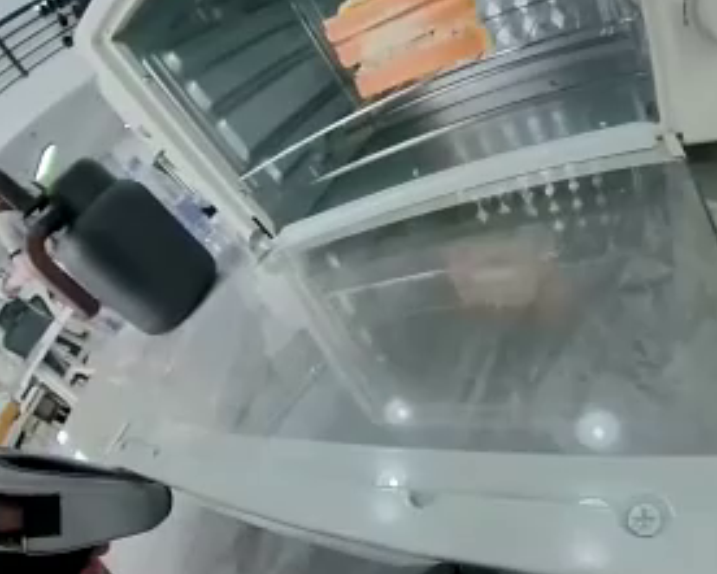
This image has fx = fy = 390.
- Determine whether the point at (x=655, y=35) is positioned at a distance of less than 10 cm from the camera. Format: JSON
- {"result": false}
- Determine whether the point at (x=297, y=133) is positioned at a distance of less than 20 cm from the camera. Format: JSON
- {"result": false}
- Determine whether the point at (x=255, y=567) is positioned at a distance of less than 30 cm from the camera. Format: JSON
- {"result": true}
- Determine whether the point at (x=461, y=497) is positioned at a distance of less than 5 cm from the camera. Format: JSON
- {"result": false}
- Determine whether the point at (x=222, y=333) is positioned at a distance of less than 20 cm from the camera. Format: JSON
- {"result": false}
- Determine whether the point at (x=578, y=505) is positioned at a distance of less than 20 cm from the camera. Format: JSON
- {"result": true}
- Along the viewing direction, how far away is the point at (x=585, y=196) in centimetres? Format: JSON
- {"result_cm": 21.0}
- How far is it from the point at (x=655, y=35) over to the point at (x=461, y=497) in centimetres? Format: JSON
- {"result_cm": 22.1}
